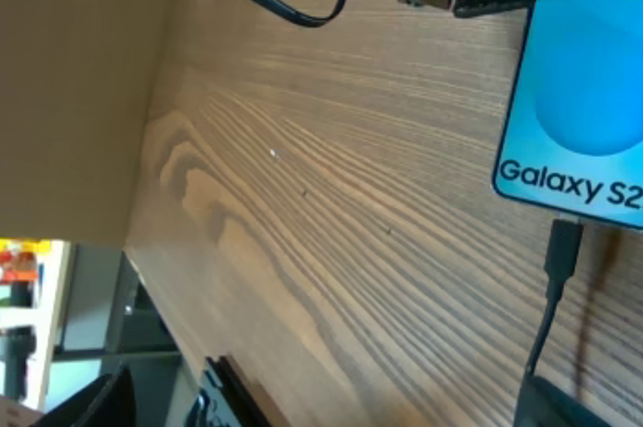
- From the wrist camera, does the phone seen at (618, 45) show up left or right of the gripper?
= right
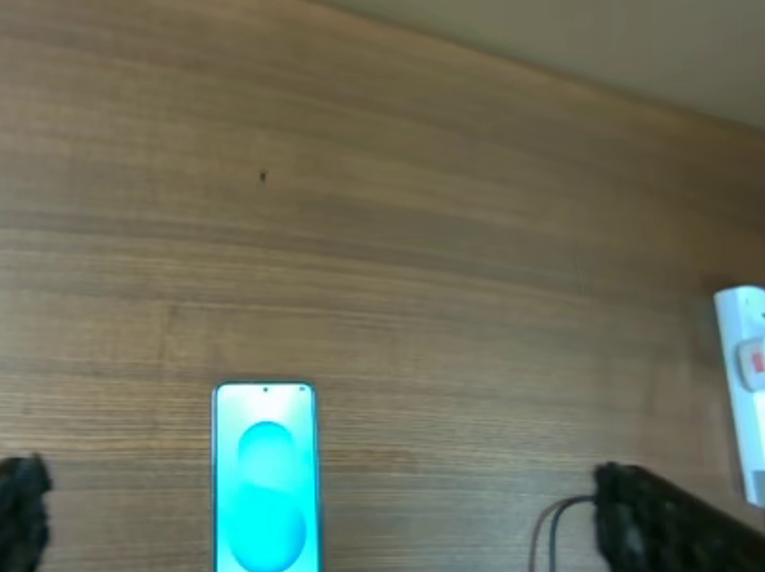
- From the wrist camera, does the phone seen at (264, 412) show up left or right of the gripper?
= left
